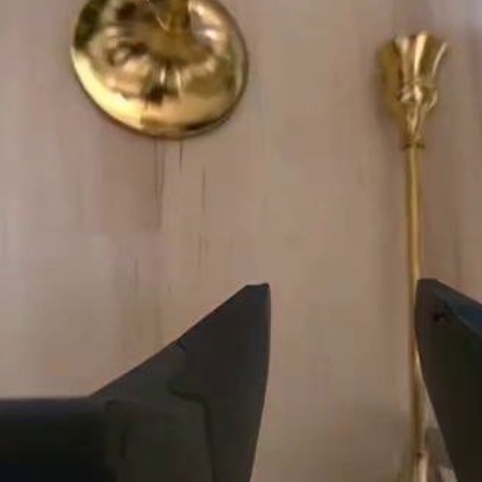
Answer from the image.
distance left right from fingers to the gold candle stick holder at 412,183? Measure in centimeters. right: 4.0 cm
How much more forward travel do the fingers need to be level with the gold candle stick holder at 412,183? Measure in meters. about 0.117 m
